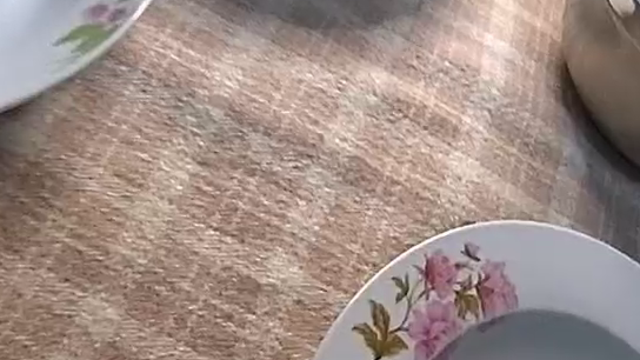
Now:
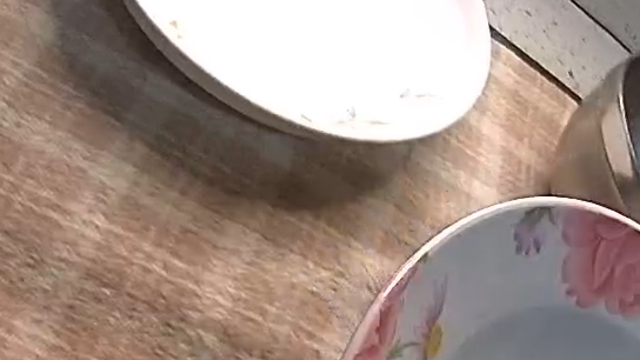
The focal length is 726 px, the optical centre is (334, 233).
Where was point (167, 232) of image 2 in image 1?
[182, 29]
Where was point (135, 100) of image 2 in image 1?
out of view
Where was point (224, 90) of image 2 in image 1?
out of view
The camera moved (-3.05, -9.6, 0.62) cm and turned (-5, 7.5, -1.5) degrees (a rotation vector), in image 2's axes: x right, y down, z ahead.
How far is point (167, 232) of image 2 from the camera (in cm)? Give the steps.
Same point in image 1: (182, 29)
Lens distortion: too large to triangulate
Estimated depth ≈ 22.8 cm
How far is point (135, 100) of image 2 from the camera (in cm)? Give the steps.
Same point in image 1: out of view, so can't triangulate
Estimated depth ≈ 23.7 cm
